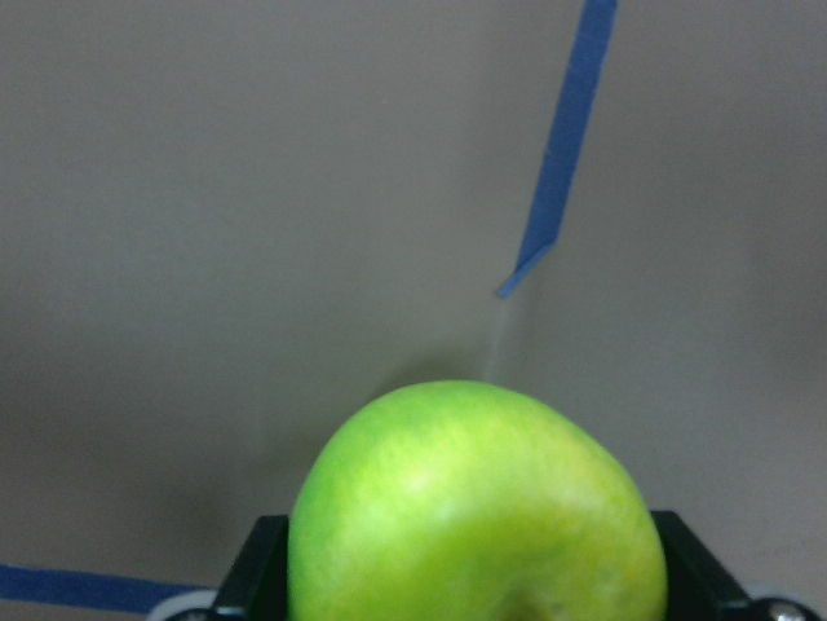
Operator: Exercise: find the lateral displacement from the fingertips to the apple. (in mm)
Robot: left by 5mm
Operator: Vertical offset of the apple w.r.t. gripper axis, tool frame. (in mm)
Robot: up by 28mm
